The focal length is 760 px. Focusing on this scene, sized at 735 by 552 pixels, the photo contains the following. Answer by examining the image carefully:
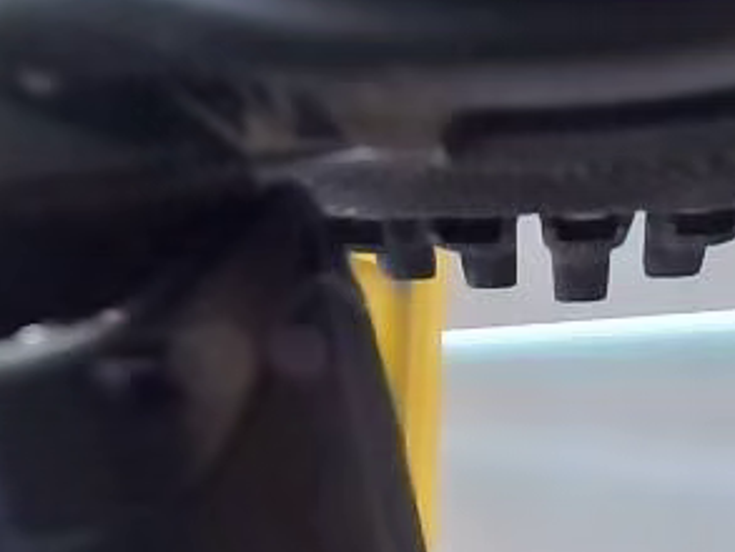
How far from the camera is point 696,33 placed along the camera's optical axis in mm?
42

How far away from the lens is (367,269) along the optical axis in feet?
0.493

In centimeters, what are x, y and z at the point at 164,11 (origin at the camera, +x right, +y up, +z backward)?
(-1.1, 1.5, -4.5)

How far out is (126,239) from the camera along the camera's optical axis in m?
0.052

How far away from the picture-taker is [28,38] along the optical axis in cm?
5.0

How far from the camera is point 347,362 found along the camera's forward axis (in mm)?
59

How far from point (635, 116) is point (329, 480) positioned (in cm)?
3.4

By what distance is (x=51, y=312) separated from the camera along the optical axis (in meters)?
0.049

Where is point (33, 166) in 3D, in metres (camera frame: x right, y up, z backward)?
(-0.021, 0.007, -0.051)

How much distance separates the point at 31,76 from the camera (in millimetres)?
51

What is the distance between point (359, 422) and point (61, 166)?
0.027m

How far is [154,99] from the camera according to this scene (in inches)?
1.99

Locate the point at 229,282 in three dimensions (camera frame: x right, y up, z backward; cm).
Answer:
(-0.9, -0.1, -5.1)

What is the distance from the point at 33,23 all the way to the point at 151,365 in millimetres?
21

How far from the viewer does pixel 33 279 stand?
2.04 inches
